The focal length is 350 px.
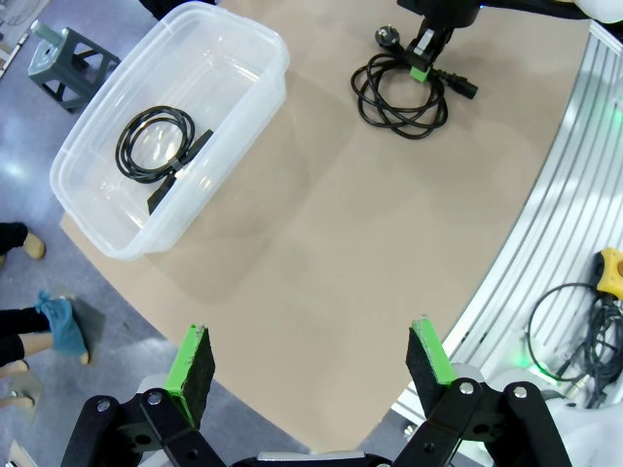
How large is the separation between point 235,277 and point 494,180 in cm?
37.5

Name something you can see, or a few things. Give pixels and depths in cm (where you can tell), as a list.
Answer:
- bin (243, 108): 36.6 cm
- held cable (394, 91)

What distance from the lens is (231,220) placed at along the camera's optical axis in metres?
0.470

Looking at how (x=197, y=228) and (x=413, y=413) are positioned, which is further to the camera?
(x=413, y=413)

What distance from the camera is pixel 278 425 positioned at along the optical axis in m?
0.429

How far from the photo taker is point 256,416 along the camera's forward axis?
1.299 m

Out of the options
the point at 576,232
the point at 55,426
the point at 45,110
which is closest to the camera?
the point at 576,232

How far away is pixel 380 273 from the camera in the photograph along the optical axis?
43.6cm

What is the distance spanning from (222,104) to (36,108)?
2.144 m

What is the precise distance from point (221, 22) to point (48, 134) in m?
1.930

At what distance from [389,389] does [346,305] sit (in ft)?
0.407

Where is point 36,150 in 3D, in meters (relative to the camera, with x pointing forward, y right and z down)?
(1.631, -1.659, -0.548)

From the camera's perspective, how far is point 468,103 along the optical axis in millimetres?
446

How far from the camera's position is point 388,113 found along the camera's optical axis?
18.05 inches

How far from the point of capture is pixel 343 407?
420 mm

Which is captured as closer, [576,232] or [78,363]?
[576,232]

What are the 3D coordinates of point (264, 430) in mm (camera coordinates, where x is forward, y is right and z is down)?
(1288, -186, 775)

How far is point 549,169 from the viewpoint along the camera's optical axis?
0.558 meters
